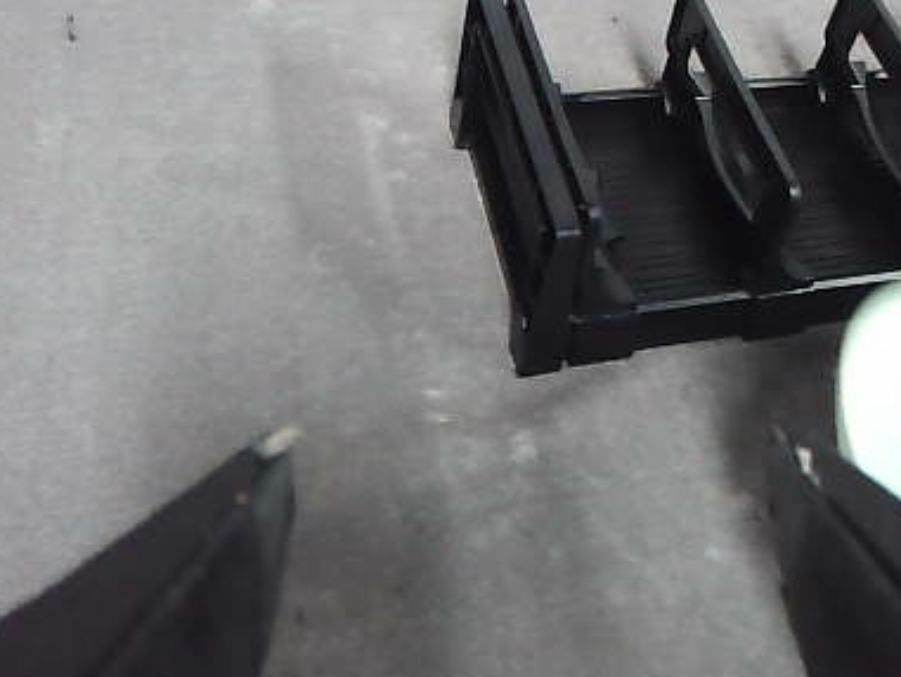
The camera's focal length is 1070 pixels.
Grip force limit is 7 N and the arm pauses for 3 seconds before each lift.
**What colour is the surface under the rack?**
The surface is grey.

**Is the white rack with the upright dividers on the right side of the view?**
The rack is on the right side, but it is black, not white.

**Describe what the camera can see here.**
A rack with upright dividers sits on a plain, slightly marked surface at the upper right. Two dark gripper fingers reach in from the lower left and lower right corners. A pale, rounded object is partly visible at the right edge.

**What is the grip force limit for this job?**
7 N

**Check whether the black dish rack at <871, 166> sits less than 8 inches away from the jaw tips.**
No

